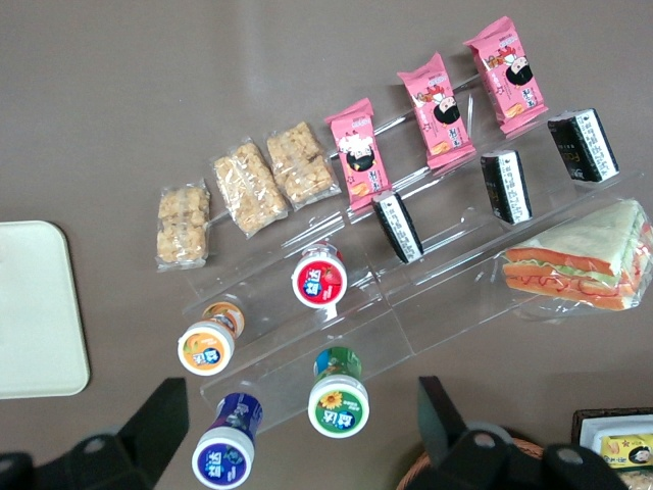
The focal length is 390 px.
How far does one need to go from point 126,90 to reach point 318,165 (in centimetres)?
28.2

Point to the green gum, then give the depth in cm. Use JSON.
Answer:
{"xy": [339, 404], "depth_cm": 34.8}

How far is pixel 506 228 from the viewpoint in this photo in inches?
17.02

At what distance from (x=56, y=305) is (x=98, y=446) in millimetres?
591

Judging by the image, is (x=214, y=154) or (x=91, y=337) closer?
(x=214, y=154)

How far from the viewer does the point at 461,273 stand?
0.447m

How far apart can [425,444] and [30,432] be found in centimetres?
73.2

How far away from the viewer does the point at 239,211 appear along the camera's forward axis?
512 millimetres

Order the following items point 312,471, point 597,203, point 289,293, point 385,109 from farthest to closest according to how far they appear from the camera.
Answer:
point 312,471 > point 289,293 > point 385,109 > point 597,203

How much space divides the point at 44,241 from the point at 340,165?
0.435 meters

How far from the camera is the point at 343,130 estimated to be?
471 mm

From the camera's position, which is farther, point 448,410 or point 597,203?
point 597,203

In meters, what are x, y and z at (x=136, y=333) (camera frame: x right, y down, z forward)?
(-0.290, 0.131, 0.582)

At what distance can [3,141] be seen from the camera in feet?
1.754

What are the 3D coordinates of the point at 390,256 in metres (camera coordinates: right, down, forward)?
(0.084, 0.016, 0.559)

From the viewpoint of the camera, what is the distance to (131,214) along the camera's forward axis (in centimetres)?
55.1

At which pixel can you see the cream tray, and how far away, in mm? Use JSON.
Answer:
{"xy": [32, 306], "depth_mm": 573}

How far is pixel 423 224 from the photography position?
1.813ft

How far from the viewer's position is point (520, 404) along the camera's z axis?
1.977ft
